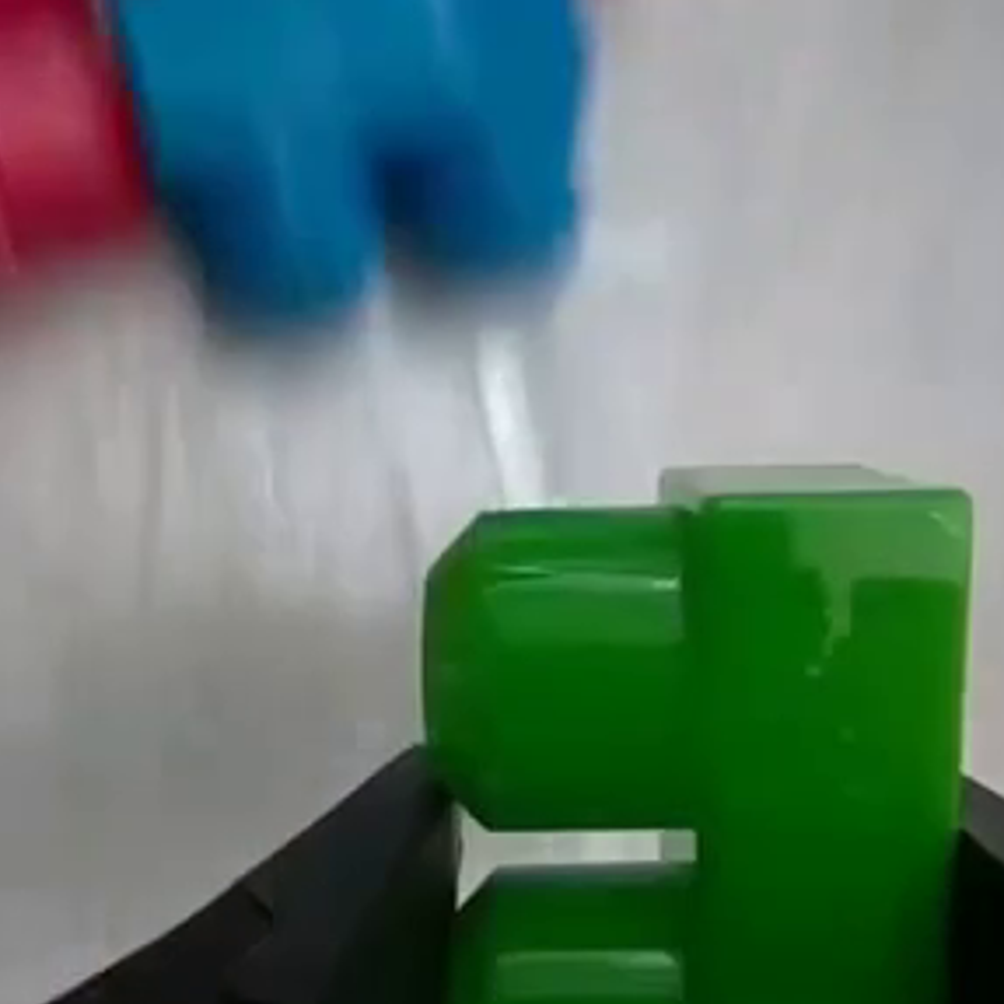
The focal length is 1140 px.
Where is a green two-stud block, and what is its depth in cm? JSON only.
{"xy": [697, 655], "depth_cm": 8.3}
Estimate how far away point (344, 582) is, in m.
0.182
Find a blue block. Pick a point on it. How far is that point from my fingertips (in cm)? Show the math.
Where the fingertips would meet: pixel (657, 816), depth ≈ 10.9 cm
Blue block: pixel (355, 113), depth ≈ 15.5 cm
Forward = object depth - fingertip depth = 15.5 - 10.9 = 4.6 cm
Right of the fingertips ≈ -3.7 cm
Down from the fingertips ≈ -8.9 cm
Total distance = √(forward² + right² + down²) = √(4.6² + (-3.7)² + (-8.9)²) = 10.7 cm
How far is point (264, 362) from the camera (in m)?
0.181
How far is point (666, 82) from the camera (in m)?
0.205
